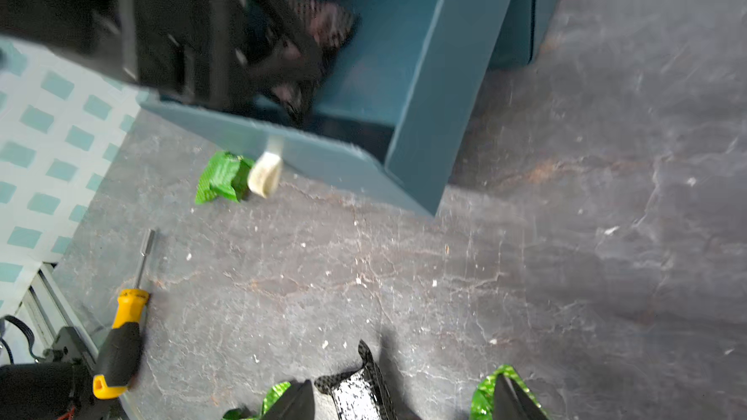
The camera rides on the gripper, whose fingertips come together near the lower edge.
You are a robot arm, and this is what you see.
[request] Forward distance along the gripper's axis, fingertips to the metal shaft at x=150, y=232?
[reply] Roughly 272 millimetres.
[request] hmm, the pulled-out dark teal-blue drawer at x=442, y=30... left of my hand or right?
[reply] Right, as far as I can tell.
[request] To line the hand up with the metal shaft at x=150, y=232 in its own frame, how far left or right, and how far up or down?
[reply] It's 328 millimetres to the left and 65 millimetres down in the gripper's frame.
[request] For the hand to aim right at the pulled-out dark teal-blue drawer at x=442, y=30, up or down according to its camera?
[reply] Move the hand up.
